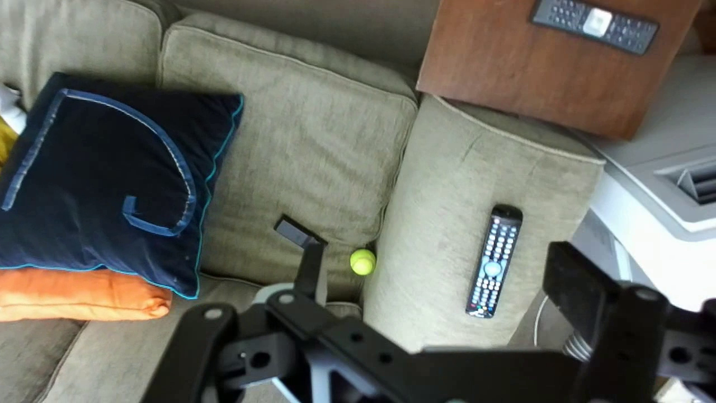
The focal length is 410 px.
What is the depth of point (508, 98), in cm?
71.8
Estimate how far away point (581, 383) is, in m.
0.076
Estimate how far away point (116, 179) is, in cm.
82.3
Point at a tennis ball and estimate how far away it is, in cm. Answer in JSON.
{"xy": [363, 262], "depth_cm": 100.6}
